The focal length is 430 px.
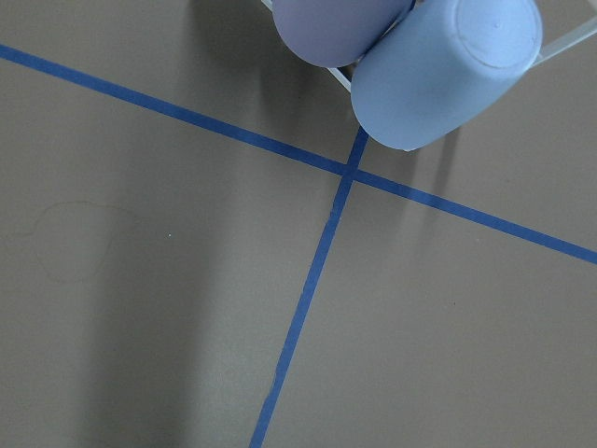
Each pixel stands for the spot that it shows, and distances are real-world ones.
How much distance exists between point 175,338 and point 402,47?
28.2 centimetres

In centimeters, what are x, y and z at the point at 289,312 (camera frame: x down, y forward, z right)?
(7.7, 36.8, -0.8)

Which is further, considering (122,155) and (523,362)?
(523,362)

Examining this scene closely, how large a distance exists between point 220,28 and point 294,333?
26.0 centimetres

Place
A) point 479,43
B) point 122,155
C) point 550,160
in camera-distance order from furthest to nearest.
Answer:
point 550,160 > point 122,155 > point 479,43

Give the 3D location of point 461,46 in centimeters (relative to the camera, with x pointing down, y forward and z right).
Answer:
(-8.2, 20.0, 7.6)

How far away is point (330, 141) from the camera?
35.9 centimetres

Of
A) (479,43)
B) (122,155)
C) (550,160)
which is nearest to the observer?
(479,43)

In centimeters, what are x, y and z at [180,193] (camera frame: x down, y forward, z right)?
(-2.4, 35.4, -9.7)

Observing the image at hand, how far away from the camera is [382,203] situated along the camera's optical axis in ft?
1.202

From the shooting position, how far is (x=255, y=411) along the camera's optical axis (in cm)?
37.2

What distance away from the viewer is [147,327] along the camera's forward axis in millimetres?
360

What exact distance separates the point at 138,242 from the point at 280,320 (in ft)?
0.443

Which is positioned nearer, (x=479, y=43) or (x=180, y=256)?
(x=479, y=43)

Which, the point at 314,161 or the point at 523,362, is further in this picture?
the point at 523,362

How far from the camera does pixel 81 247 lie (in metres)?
0.352

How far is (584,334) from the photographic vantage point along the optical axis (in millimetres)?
388

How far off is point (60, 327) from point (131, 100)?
0.642 ft

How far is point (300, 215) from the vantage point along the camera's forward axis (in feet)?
1.189

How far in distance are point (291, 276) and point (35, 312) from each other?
0.212 meters

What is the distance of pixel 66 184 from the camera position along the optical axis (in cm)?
34.7

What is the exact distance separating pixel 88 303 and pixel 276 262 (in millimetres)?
159

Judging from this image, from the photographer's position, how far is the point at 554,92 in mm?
370
